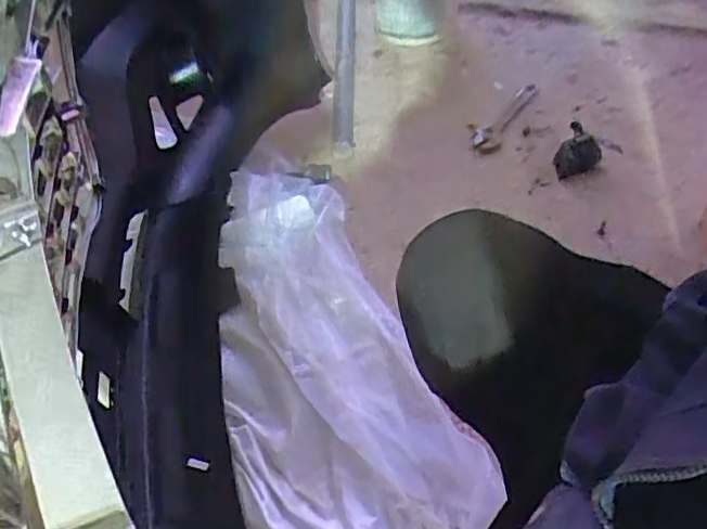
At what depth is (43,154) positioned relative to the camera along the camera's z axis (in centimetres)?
83.3

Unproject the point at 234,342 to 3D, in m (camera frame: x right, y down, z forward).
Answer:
(-0.189, 0.123, 1.015)

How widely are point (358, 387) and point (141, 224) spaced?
1.542ft

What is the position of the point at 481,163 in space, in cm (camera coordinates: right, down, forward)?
(26.6, -21.0, 132.1)

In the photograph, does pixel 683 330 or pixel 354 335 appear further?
pixel 354 335

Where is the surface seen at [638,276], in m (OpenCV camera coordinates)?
(0.235, 0.010, 0.526)

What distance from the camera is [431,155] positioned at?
4.278ft

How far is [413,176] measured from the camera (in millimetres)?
1279

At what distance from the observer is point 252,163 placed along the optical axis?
1395 mm

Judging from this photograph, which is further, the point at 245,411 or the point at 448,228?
the point at 245,411

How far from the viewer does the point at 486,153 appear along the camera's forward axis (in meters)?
1.34

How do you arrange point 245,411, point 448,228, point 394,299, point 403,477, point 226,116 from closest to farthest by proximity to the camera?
point 448,228 < point 403,477 < point 245,411 < point 394,299 < point 226,116

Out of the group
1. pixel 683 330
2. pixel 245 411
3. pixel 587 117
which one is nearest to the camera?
pixel 683 330

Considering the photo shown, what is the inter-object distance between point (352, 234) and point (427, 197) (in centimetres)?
19.8

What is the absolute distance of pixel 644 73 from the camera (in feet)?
4.91

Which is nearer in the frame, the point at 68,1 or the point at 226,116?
the point at 68,1

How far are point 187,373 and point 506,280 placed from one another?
623 mm

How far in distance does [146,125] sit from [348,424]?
0.71m

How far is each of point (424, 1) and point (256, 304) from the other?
2.885 feet

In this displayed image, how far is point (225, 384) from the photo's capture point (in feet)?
3.18

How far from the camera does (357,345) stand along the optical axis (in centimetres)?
99.6

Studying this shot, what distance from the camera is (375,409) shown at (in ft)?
2.98

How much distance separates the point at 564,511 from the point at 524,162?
1047 mm
